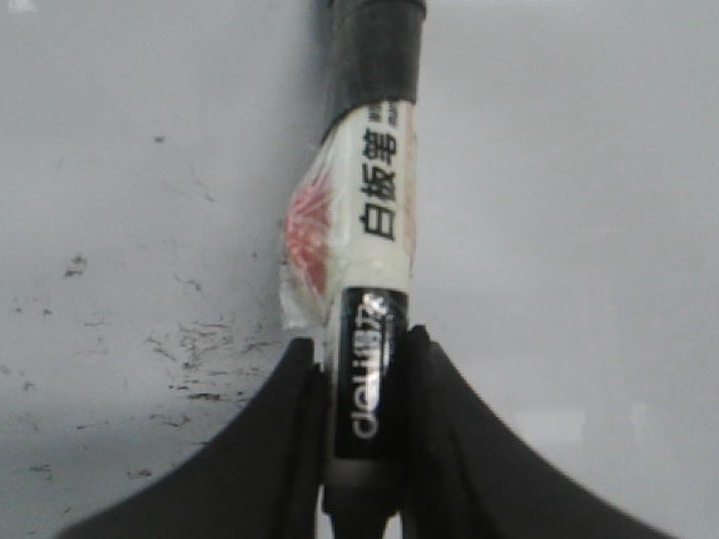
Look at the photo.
Which of the whiteboard marker at (370,255) and the board at (618,223) is the camera farther from?
board

Which one's nearer, pixel (222,218) or pixel (400,236)?
pixel (400,236)

Report the depth value at pixel (26,312). [cm] Number only.
16.7

Distance of pixel (556,312) from the lens, in cm? Number only.
17.5

